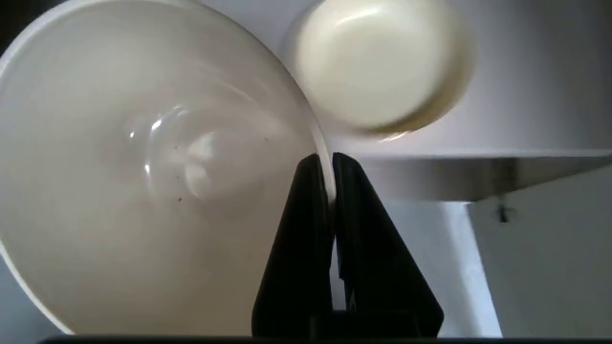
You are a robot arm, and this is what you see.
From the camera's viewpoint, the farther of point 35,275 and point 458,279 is point 458,279.
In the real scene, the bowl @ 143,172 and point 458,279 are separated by 61.3 centimeters, point to point.
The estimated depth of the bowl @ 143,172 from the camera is 18.6 centimeters.
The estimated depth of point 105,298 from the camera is 16.2 centimeters.
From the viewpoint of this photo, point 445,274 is 61.2 centimeters away.
